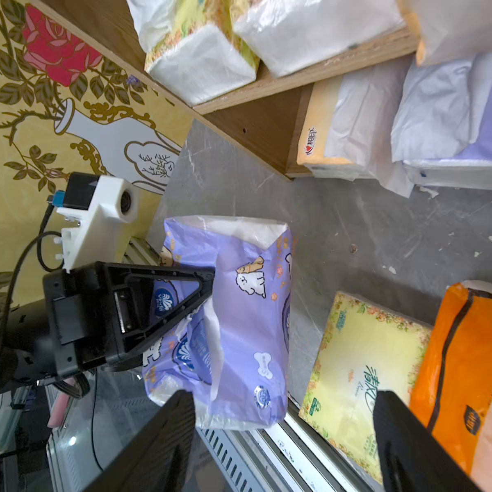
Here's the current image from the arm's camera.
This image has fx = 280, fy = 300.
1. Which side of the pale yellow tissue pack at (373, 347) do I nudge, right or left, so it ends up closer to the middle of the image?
right
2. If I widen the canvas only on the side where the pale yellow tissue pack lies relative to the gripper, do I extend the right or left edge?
right
